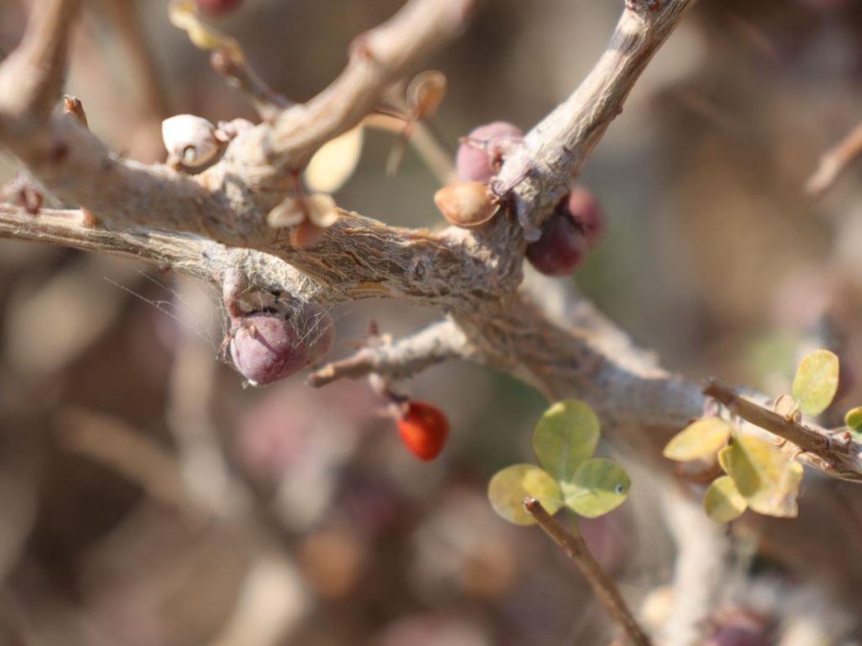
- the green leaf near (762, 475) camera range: 0.126 m
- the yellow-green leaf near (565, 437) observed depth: 0.144 m
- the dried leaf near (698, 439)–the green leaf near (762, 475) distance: 0.007 m
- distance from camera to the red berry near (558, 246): 0.146 m
